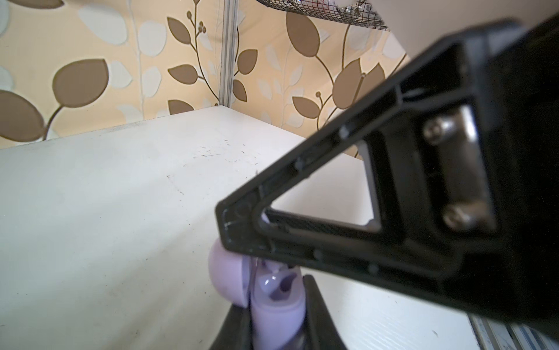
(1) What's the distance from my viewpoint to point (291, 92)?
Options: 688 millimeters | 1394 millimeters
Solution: 688 millimeters
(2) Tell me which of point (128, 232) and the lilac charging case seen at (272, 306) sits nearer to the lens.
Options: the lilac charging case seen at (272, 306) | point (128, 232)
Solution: the lilac charging case seen at (272, 306)
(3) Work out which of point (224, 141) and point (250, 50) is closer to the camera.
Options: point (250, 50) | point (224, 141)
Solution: point (224, 141)
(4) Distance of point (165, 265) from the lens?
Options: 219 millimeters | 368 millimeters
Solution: 219 millimeters
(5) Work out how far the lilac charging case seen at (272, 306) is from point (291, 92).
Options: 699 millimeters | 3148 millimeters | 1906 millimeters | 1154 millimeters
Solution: 699 millimeters
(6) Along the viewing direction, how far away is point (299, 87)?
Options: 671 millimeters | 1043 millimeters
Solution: 671 millimeters
